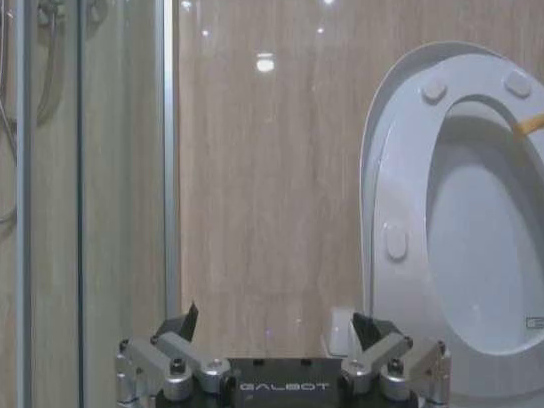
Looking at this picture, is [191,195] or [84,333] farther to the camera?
[191,195]

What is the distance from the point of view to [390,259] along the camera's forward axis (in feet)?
1.557

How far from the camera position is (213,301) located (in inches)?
32.11

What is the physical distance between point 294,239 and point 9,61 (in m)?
0.877

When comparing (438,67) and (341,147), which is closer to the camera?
(438,67)

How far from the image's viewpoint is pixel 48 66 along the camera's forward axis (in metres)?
0.433

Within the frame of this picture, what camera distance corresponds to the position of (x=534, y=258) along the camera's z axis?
53.9 centimetres

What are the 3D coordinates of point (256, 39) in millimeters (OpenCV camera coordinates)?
(-45, -333, 889)

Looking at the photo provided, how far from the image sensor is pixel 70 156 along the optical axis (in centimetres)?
45.1

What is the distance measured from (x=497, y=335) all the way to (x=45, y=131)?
0.706m

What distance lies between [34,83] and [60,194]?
0.111m

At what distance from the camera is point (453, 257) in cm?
55.9

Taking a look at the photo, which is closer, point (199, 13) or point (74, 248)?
point (74, 248)

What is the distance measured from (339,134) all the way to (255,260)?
33.0cm

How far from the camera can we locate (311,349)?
79.9cm

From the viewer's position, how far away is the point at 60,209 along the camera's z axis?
1.443 ft

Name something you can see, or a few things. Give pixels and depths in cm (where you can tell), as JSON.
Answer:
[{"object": "lid", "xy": [411, 175], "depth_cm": 53.9}, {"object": "glass shower door", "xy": [90, 175]}]

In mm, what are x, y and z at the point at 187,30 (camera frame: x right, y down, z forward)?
(-234, -356, 896)
